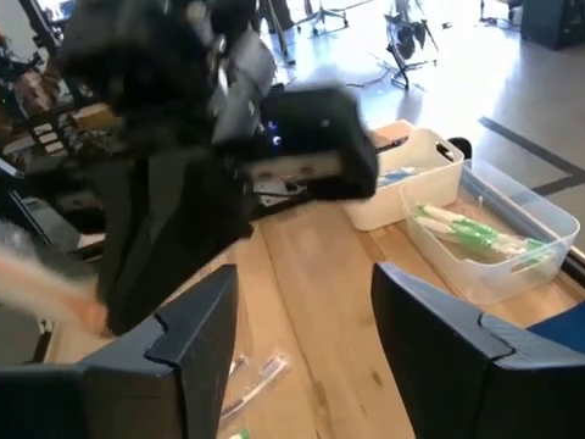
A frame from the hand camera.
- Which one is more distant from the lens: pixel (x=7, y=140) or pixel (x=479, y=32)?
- pixel (x=479, y=32)
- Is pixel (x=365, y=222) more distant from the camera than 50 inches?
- no
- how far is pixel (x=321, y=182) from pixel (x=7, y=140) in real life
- approximately 77.3 inches
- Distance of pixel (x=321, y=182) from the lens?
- approximately 7.4 inches
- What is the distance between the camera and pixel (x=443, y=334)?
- approximately 2.9 inches
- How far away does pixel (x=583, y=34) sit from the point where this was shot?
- approximately 116.7 inches
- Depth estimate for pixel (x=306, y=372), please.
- approximately 19.0 inches
